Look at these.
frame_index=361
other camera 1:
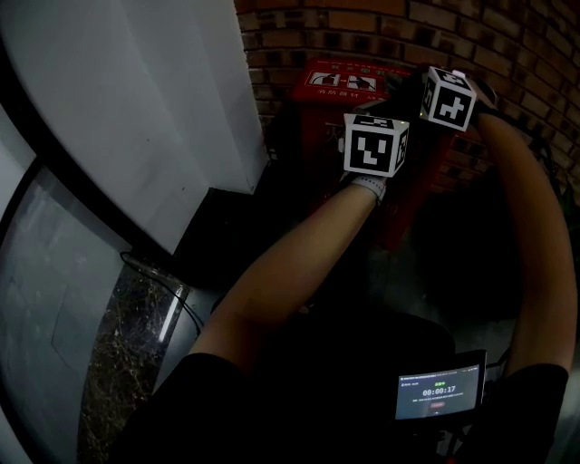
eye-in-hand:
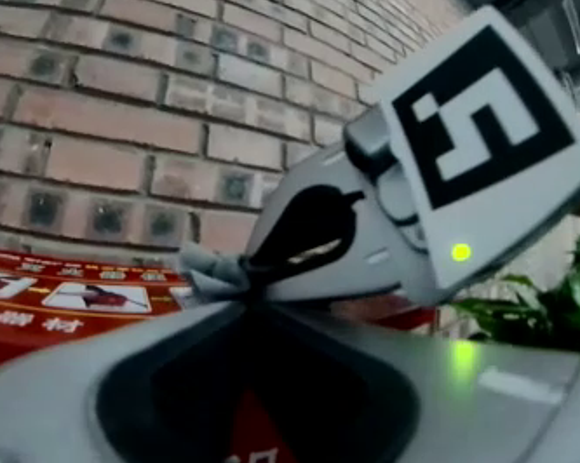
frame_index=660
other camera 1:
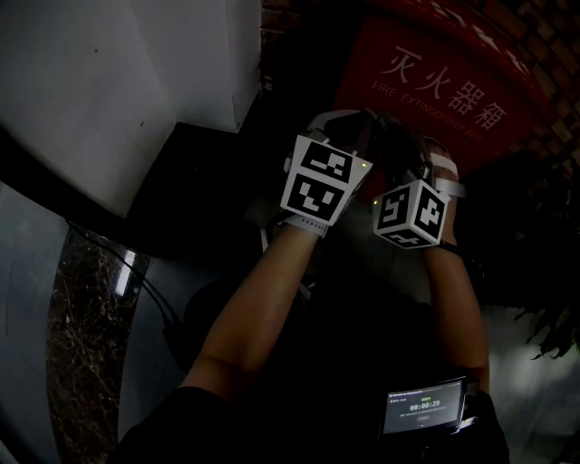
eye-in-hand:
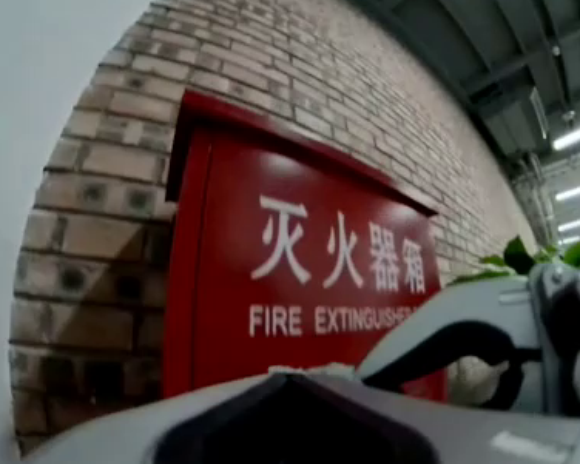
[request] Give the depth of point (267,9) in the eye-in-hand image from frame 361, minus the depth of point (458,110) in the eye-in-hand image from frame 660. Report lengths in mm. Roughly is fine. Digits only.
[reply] -1619
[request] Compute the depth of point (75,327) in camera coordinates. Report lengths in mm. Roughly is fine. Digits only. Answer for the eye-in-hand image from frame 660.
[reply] 213
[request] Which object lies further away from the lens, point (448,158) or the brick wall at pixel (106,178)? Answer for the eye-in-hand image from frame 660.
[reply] point (448,158)
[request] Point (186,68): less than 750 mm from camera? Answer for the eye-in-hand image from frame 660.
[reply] yes
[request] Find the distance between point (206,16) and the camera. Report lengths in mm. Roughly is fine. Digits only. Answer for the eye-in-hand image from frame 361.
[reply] 312
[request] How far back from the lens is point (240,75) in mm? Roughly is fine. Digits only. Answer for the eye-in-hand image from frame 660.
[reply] 492
